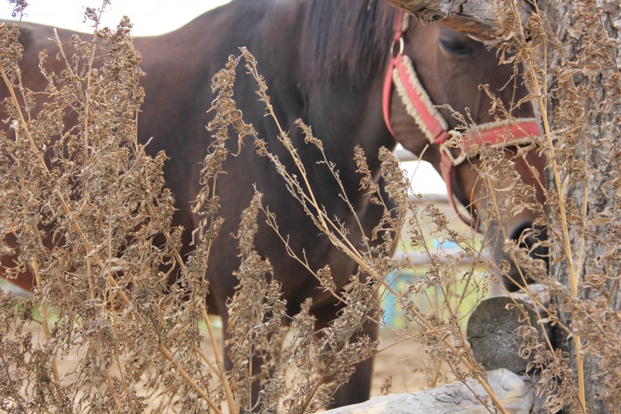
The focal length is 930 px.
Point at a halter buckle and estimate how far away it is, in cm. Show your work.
Pixel: (449, 154)
Endpoints: (449, 130), (456, 166)
Span in the image = √((456 - 449)² + (166 - 130)²) = 37 px
Real span ≈ 6.5 cm
Depth = focal length · real span / span in the image = 930 · 6.5 / 37 = 163.4 cm
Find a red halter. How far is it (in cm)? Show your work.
Pixel: (436, 121)
Endpoints: (388, 65), (503, 146)
Span in the image = √((503 - 388)² + (146 - 65)²) = 141 px
Real span ≈ 25.9 cm
Depth = focal length · real span / span in the image = 930 · 25.9 / 141 = 170.8 cm
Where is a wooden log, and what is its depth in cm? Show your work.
Pixel: (502, 330)
Endpoints: (482, 365), (532, 285)
Span in the image = √((532 - 482)² + (365 - 285)²) = 94 px
Real span ≈ 15.0 cm
Depth = focal length · real span / span in the image = 930 · 15.0 / 94 = 148.4 cm
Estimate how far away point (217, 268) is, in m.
1.788
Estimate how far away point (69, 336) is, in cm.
120.1
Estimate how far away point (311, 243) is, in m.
1.800
